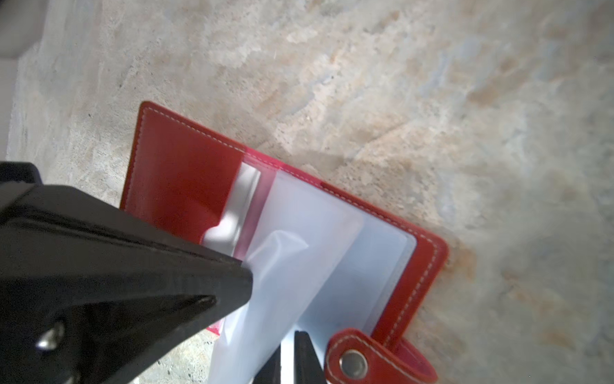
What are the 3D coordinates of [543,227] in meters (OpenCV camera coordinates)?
(0.079, 0.011, 0.085)

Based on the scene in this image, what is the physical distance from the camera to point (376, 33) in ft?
0.37

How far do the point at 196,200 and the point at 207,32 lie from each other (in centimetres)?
11.5

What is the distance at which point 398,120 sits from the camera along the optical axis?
4.19 inches

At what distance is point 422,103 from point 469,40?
0.03m

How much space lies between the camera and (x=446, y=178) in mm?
97

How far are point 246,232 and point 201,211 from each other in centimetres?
2.3

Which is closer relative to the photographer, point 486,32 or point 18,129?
point 486,32

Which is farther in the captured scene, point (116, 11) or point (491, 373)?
point (116, 11)

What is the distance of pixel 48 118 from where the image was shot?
0.27m

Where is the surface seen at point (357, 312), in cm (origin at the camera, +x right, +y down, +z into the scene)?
(2.1, 4.9, 9.8)

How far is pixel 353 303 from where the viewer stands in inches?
3.90

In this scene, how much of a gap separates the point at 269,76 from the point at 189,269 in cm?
10.6

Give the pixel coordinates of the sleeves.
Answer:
[326,241]

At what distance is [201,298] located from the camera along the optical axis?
9.0 centimetres

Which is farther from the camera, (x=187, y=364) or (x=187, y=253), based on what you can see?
(x=187, y=364)

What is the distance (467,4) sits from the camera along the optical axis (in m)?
0.10

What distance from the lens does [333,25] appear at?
0.402ft
